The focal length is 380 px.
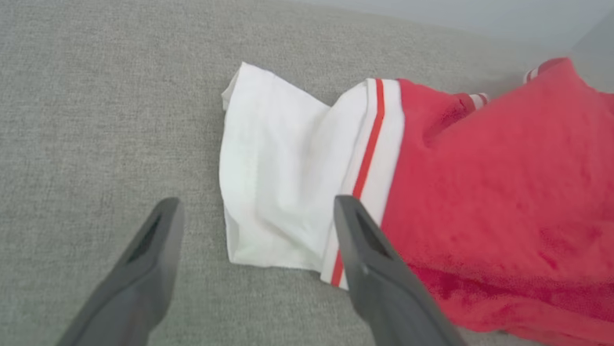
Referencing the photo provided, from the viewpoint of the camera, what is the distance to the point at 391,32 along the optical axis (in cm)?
33.3

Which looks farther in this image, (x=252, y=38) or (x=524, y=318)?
(x=252, y=38)

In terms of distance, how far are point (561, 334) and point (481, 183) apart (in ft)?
0.244

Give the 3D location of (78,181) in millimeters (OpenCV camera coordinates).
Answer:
(-104, 4, 165)

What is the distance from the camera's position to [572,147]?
204 millimetres

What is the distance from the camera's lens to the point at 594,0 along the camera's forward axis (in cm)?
59.3

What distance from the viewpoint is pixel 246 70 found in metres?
0.198

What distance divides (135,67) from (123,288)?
0.583 feet

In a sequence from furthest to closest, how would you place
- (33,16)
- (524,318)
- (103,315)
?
(33,16)
(524,318)
(103,315)

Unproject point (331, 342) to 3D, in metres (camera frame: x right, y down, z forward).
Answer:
(0.010, 0.070, 0.162)

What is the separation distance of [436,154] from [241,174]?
0.290 feet

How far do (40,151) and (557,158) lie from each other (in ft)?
0.817

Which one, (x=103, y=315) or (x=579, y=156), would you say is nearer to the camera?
(x=103, y=315)

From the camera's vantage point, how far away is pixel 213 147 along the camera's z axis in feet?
0.645

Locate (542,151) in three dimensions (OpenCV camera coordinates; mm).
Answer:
(114, -11, 198)

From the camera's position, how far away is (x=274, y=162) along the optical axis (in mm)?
176

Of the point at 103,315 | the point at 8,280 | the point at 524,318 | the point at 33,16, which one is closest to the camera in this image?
the point at 103,315

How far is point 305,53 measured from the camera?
27.2cm

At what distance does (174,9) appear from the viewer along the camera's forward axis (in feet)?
0.869

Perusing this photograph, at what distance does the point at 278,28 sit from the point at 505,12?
17.38 inches

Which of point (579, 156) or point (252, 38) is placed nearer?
point (579, 156)

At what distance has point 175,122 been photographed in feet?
0.652

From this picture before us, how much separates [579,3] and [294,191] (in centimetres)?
64.0
